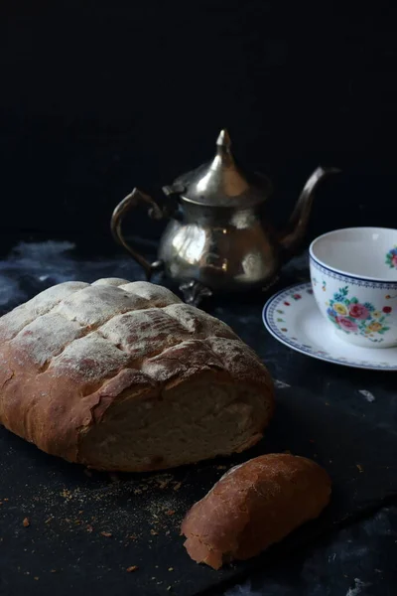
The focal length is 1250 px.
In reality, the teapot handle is 0.2ft wide.
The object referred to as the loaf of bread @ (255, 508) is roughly 0.4ft long.
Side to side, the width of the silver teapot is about 0.7ft.
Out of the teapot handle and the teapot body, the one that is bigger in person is the teapot body.
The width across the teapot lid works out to 0.4ft.
